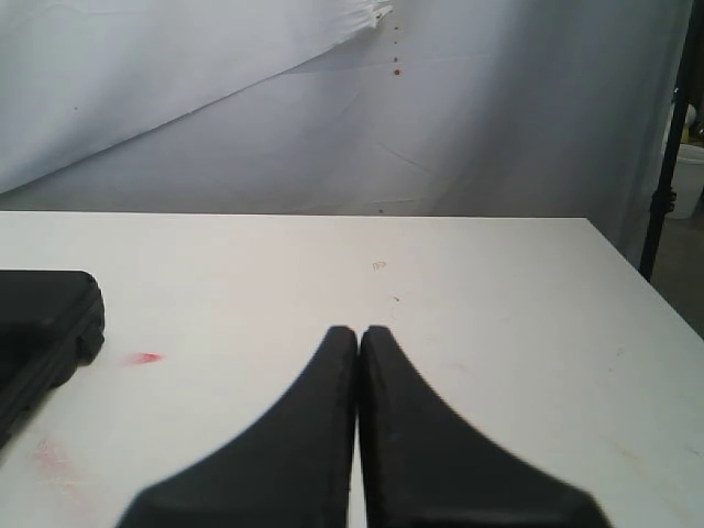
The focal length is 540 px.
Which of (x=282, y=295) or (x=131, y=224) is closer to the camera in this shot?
(x=282, y=295)

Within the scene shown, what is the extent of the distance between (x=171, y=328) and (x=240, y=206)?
1.814ft

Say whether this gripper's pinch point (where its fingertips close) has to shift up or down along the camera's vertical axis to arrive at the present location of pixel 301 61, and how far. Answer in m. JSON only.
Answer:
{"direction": "up", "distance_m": 0.335}

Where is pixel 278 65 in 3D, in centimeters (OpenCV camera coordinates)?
(-12.0, -29.4, 90.5)

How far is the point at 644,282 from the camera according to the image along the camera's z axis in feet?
1.89

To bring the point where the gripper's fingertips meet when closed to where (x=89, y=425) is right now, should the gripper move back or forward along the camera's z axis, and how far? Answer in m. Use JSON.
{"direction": "forward", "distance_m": 0.260}

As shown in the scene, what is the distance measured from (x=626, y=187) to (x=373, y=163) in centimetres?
47.4

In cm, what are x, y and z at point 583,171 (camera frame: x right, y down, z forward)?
(42.8, -13.1, 100.4)

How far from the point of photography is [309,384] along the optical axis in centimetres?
8.9

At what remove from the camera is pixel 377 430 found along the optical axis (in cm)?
7.7

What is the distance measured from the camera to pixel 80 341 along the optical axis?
0.43 metres

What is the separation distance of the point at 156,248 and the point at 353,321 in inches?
10.36

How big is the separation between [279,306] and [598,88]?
2.377ft

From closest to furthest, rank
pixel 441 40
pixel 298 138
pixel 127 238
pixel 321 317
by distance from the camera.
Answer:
pixel 321 317
pixel 127 238
pixel 441 40
pixel 298 138

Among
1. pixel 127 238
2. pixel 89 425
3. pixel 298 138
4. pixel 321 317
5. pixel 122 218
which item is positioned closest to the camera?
pixel 89 425

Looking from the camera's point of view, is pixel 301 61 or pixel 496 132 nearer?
pixel 301 61

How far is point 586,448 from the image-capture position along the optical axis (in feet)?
1.22

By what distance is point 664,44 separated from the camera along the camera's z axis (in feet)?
2.97

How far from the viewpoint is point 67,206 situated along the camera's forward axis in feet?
3.29

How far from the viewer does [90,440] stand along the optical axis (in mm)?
368

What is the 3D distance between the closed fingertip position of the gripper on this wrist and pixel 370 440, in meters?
0.03

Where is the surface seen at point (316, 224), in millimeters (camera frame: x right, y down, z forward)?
(-44, -22, 687)

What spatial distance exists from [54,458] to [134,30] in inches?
28.25

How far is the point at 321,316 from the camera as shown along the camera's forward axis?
50.4 centimetres

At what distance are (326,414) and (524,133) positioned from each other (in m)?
0.97

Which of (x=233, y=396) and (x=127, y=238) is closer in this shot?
(x=233, y=396)

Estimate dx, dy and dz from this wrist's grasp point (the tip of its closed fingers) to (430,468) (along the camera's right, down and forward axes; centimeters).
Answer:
(0.8, -0.8, -5.7)
